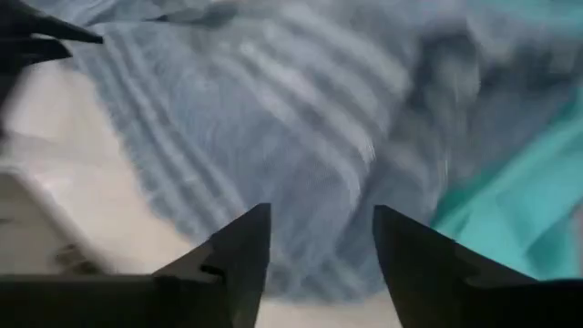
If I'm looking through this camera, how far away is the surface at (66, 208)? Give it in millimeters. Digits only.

451

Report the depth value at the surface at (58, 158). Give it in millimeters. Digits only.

487

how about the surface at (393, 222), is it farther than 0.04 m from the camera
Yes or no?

yes

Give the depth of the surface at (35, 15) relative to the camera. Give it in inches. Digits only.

8.3

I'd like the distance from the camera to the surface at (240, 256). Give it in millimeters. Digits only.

66

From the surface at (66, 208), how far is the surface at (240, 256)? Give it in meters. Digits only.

0.514

